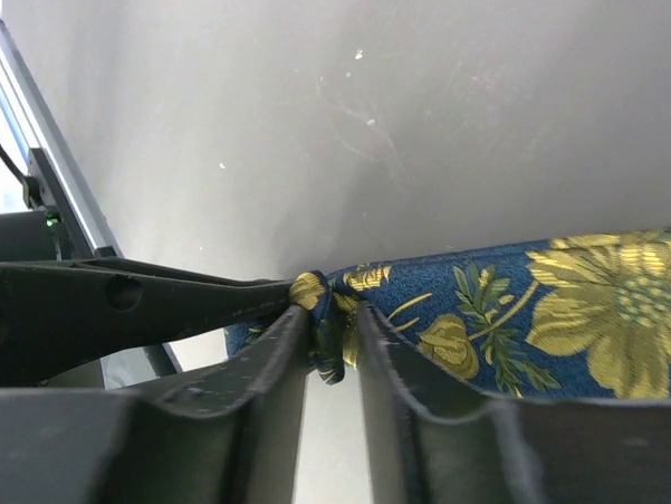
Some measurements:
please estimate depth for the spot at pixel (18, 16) 16.1 inches
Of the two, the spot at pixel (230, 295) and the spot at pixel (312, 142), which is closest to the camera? The spot at pixel (230, 295)
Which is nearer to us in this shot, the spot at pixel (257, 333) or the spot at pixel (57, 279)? The spot at pixel (57, 279)
